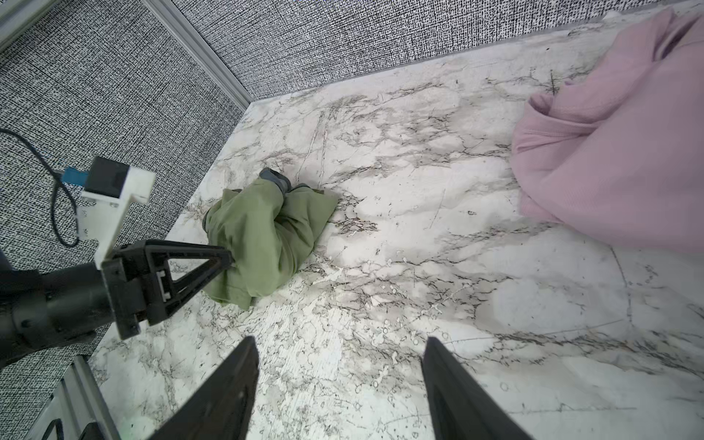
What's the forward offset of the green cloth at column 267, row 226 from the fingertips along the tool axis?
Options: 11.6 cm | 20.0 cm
20.0 cm
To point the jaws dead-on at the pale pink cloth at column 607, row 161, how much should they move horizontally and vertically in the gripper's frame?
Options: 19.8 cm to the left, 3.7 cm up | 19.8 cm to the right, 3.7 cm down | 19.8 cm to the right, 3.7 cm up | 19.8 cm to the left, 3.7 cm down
19.8 cm to the right, 3.7 cm up
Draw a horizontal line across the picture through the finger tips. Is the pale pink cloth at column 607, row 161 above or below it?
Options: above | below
above
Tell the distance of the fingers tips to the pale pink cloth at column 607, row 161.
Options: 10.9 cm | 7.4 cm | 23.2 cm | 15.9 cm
23.2 cm
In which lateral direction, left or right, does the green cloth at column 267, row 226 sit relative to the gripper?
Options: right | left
left
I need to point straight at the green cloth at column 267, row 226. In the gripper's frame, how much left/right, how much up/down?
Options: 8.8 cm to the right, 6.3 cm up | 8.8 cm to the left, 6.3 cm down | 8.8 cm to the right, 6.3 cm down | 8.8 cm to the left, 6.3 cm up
8.8 cm to the left, 6.3 cm down
